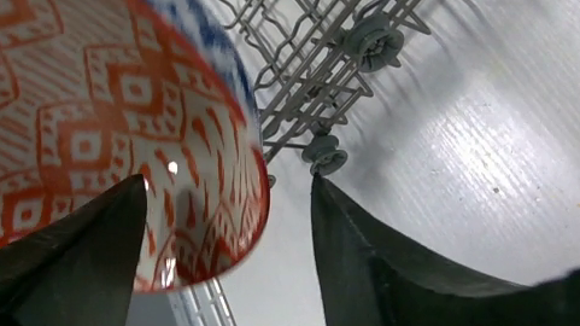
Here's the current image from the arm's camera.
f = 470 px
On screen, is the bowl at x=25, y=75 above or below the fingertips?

above

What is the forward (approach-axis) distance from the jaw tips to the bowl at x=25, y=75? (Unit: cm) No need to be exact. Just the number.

2

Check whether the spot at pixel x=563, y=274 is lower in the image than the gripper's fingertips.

yes

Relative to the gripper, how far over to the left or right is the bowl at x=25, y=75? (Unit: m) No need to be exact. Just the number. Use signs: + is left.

0.06

